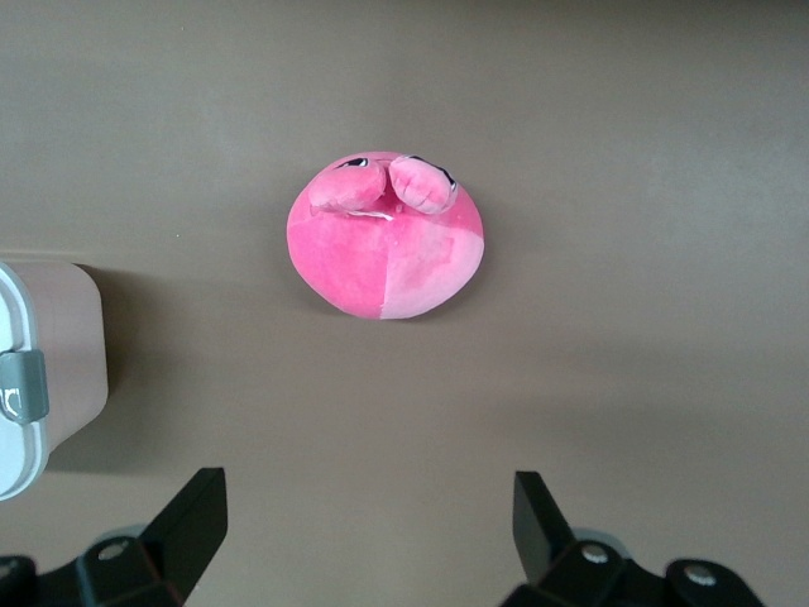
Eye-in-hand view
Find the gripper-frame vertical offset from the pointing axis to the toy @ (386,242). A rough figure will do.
up by 8 centimeters

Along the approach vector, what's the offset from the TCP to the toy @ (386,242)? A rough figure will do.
25 centimeters

